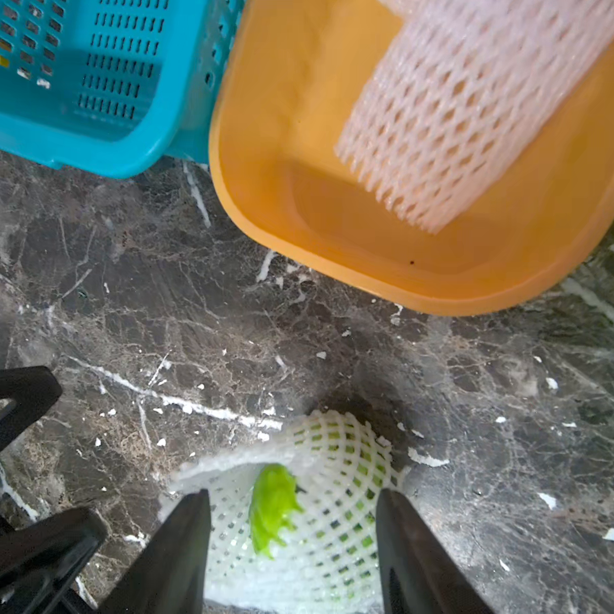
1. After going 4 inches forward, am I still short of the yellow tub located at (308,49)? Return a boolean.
True
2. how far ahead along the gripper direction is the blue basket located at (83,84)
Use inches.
10.8 inches.
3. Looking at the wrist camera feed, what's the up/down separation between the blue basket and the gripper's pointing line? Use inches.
Up: 4.8 inches.
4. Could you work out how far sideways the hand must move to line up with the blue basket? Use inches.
Left: 6.9 inches.
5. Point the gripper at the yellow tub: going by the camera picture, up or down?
Up.
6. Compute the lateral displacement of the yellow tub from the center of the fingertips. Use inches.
Right: 0.4 inches.
